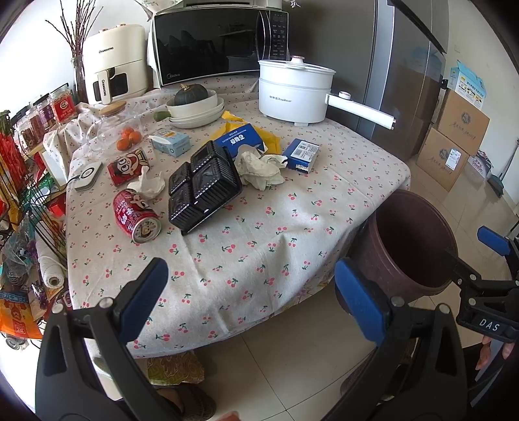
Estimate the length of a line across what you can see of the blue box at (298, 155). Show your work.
Real size ≈ 6.2 cm
Opposite edges: (284, 150), (315, 161)
Size in the image = √((315 - 284)² + (161 - 150)²) = 33 px
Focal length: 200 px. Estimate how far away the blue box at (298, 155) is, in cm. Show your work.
Depth = focal length × real size / size in the image = 200 × 6.2 / 33 = 37.6 cm
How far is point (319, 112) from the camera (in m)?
0.51
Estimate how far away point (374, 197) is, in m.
0.31
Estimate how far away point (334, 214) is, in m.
0.28
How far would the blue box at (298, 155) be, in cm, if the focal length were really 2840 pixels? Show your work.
Depth = focal length × real size / size in the image = 2840 × 6.2 / 33 = 533.6 cm
